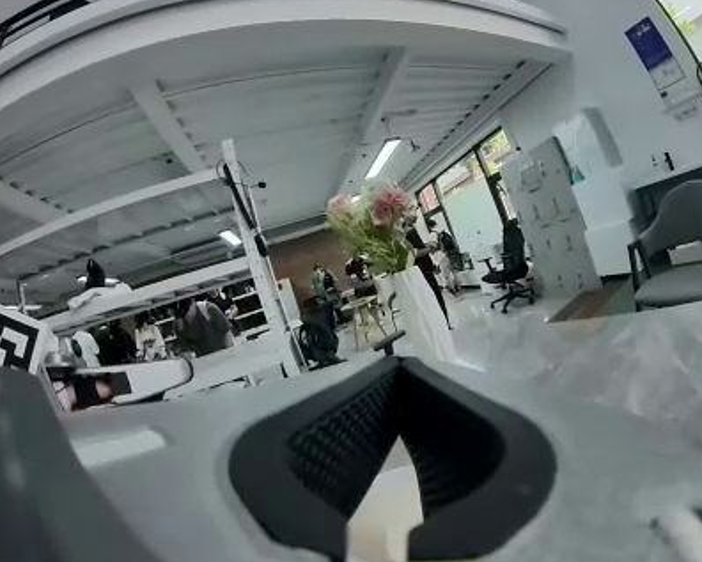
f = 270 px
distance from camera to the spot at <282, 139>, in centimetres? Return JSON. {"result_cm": 281.5}
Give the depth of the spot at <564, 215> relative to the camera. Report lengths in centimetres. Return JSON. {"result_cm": 221.7}
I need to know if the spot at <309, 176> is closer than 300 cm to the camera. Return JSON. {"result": false}
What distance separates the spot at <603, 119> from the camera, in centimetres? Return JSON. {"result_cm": 162.3}
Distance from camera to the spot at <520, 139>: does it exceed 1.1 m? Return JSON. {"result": true}
